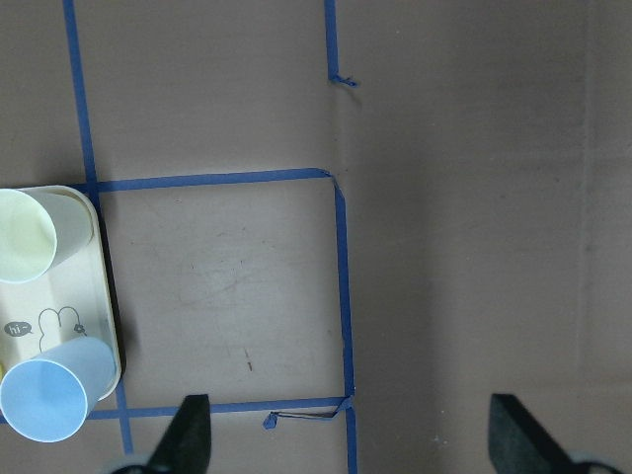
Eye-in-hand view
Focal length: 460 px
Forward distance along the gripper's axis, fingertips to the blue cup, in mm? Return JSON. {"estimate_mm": 267}
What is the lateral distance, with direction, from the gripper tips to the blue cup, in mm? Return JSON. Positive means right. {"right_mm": -274}
